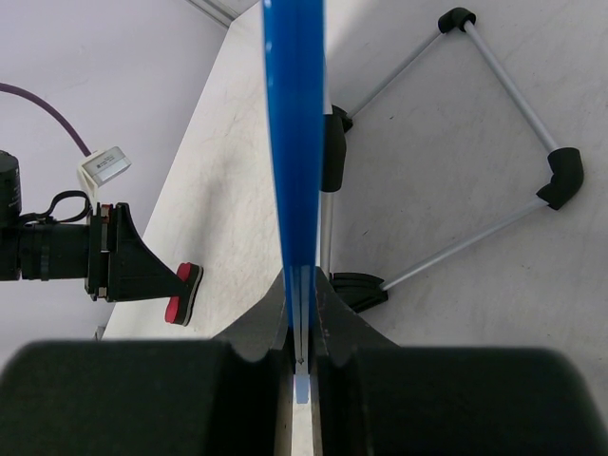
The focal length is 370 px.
Of the surface at <248, 365> and the surface at <574, 287>, the one in front from the camera's view is the surface at <248, 365>.
Given the surface at <258, 262> and the surface at <372, 118>, the farther one from the lens is the surface at <258, 262>.
The photo places the surface at <332, 252> at a depth of 259 mm.
Relative to the camera, the surface at <73, 118> sits at a depth of 688 mm.
